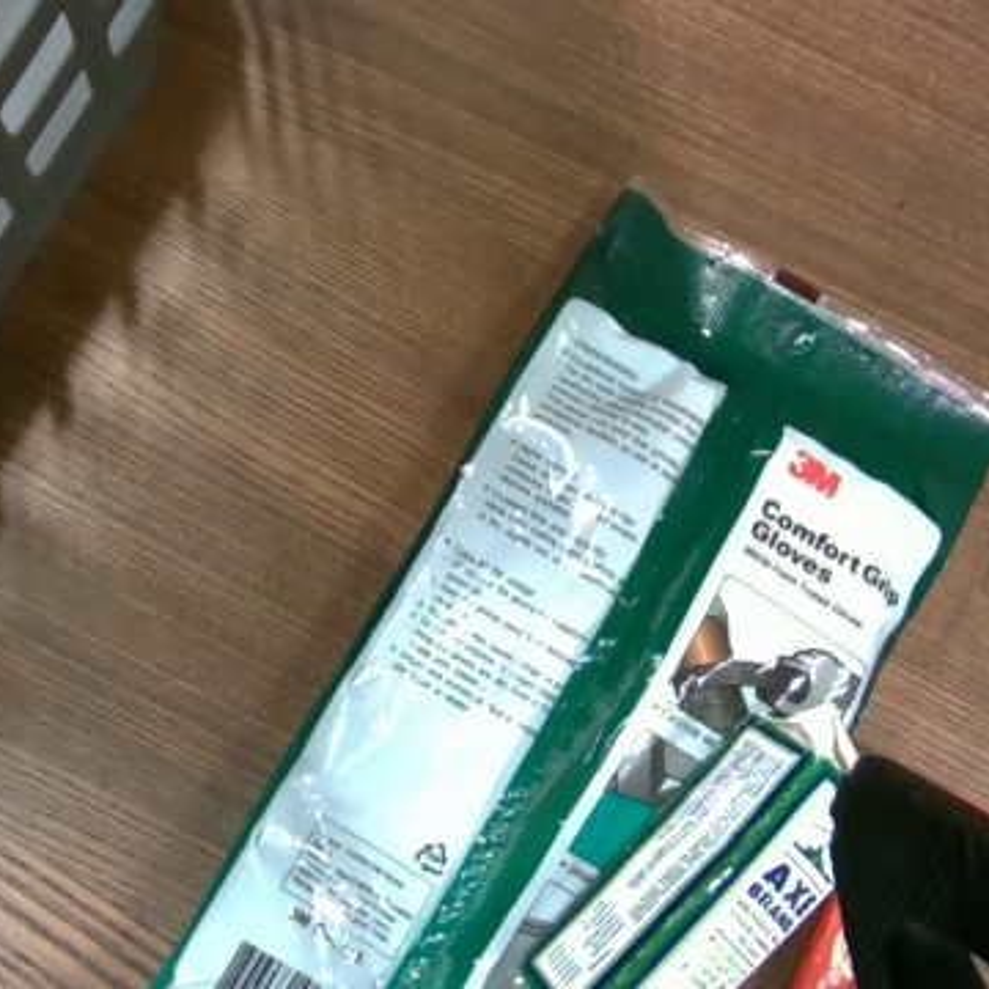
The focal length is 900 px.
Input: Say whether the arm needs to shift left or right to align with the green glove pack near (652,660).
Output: Looks like right.
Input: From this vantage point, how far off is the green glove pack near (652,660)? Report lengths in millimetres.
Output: I'd say 235 mm.
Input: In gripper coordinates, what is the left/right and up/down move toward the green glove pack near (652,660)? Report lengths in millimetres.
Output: It's 72 mm to the right and 70 mm down.
